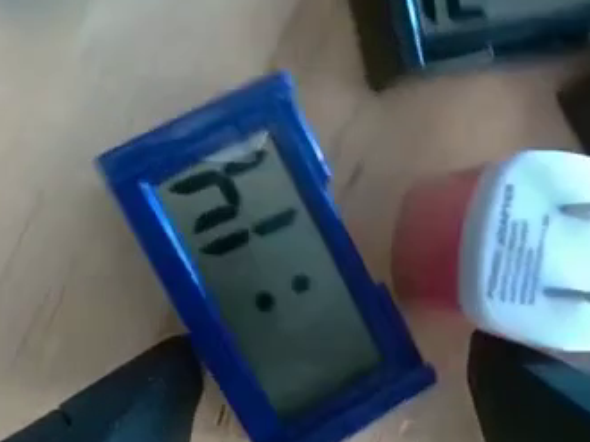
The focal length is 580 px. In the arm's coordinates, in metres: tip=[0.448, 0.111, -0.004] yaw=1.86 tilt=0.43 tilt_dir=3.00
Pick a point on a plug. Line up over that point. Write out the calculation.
Plug: at (537, 255)
Where the gripper would land: (344, 352)
Offset right in the image ≈ 0.019 m
Offset up in the image ≈ 0.018 m
Image right, in the arm's axes = (cos(yaw), sin(yaw)) = (cos(1.86), sin(1.86)) = (-0.285, 0.958)
Image up, in the arm's axes = (-sin(yaw), cos(yaw)) = (-0.958, -0.285)
Move = offset right × image right + offset up × image up = 0.019 × (-0.285, 0.958) + 0.018 × (-0.958, -0.285) = (-0.023, 0.013) m
Target = tip + move = (0.448, 0.111) + (-0.023, 0.013) = (0.425, 0.124) m
Distance to move = √((-0.023)² + 0.013²) = 0.026 m
Lined up before moving (within 0.02 m)? 0.026 ≥ 0.02, so no
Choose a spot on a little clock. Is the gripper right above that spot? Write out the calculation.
Little clock: at (267, 290)
Where the gripper would land: (344, 352)
Offset right in the image ≈ -0.016 m
Offset up in the image ≈ 0.012 m
Image right, in the arm's axes = (cos(yaw), sin(yaw)) = (cos(1.86), sin(1.86)) = (-0.285, 0.958)
Image up, in the arm's axes = (-sin(yaw), cos(yaw)) = (-0.958, -0.285)
Move = offset right × image right + offset up × image up = -0.016 × (-0.285, 0.958) + 0.012 × (-0.958, -0.285) = (-0.007, -0.019) m
Target = tip + move = (0.448, 0.111) + (-0.007, -0.019) = (0.441, 0.092) m
Distance to move = √((-0.007)² + (-0.019)²) = 0.02025 m
Lined up (within 0.02 m)? 0.02025 ≥ 0.02, so no
